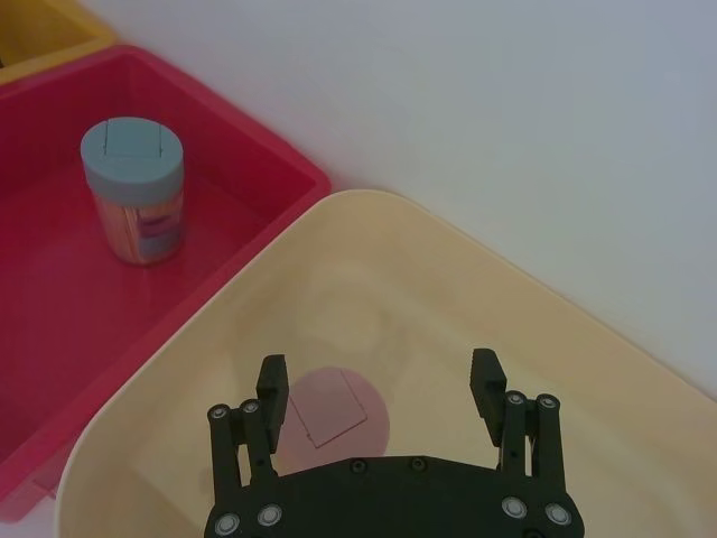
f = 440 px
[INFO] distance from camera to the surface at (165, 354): 18.8 centimetres
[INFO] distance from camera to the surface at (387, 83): 24.0 centimetres
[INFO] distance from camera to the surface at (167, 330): 19.1 centimetres
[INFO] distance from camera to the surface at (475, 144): 23.8 centimetres
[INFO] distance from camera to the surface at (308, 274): 30.3 centimetres
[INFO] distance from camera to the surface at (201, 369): 24.7 centimetres
